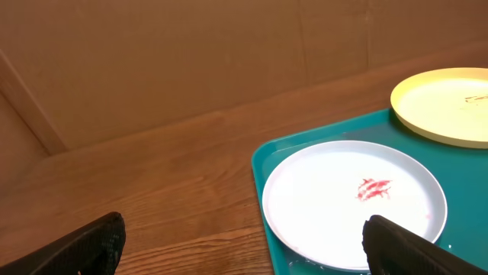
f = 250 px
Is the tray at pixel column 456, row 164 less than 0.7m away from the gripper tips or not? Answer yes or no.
Yes
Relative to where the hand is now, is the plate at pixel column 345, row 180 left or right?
Right
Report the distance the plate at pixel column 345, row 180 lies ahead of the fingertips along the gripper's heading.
18.5cm
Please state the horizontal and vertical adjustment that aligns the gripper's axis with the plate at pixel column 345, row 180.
Right 12.6cm; down 11.2cm
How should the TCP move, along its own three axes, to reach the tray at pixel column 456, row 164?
Right 25.1cm; down 8.4cm; forward 17.7cm
